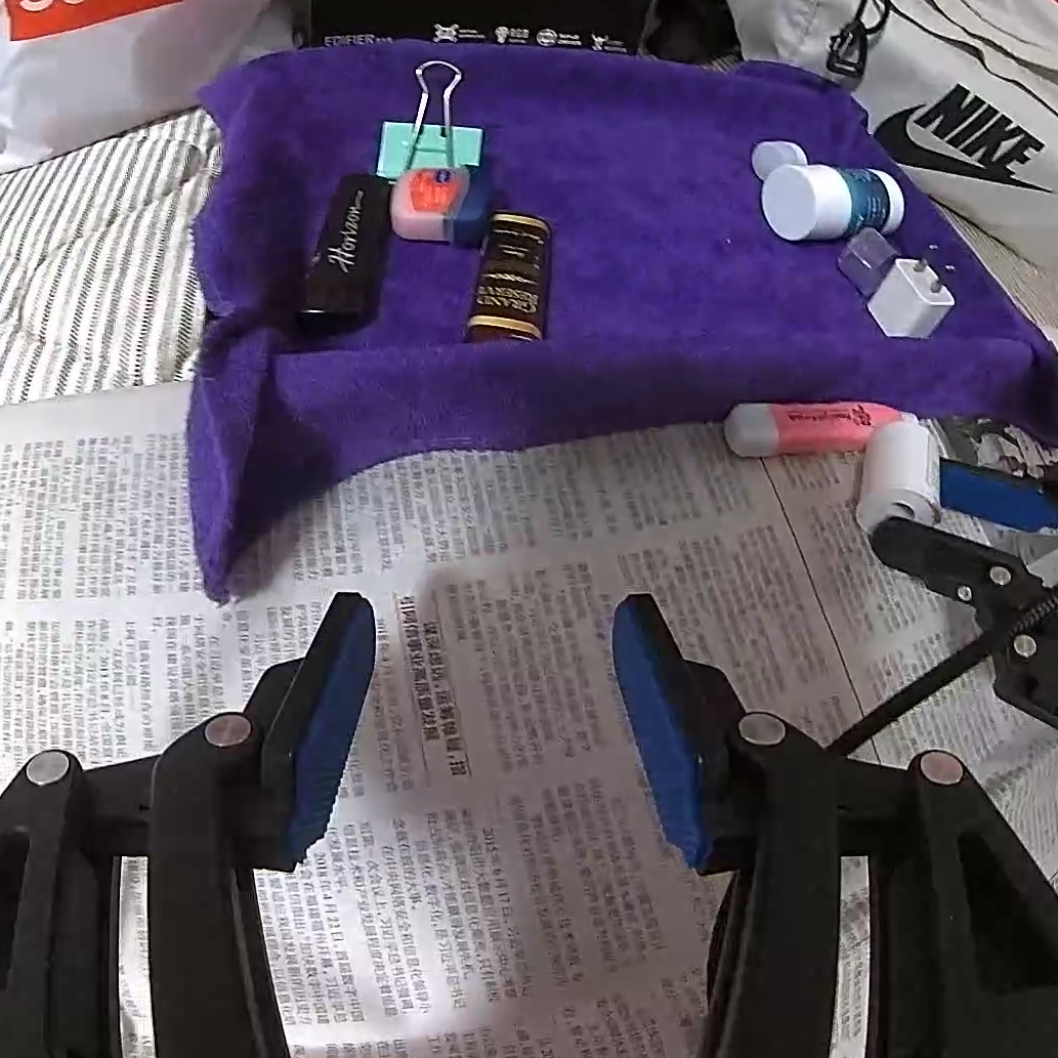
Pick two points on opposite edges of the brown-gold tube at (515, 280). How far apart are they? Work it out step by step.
Physical span ≈ 2.4 cm
Edges: (477, 276), (548, 285)
Apparent span = √((548 − 477)² + (285 − 276)²) = 72 px
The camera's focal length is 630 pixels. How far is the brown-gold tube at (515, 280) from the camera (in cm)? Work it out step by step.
Depth = focal length × physical span / apparent span = 630 × 2.4 / 72 = 21.0 cm
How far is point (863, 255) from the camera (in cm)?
23.6
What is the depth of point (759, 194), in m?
0.277
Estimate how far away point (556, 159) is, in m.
0.267
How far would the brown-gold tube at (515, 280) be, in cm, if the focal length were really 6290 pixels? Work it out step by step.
Depth = focal length × physical span / apparent span = 6290 × 2.4 / 72 = 209.7 cm
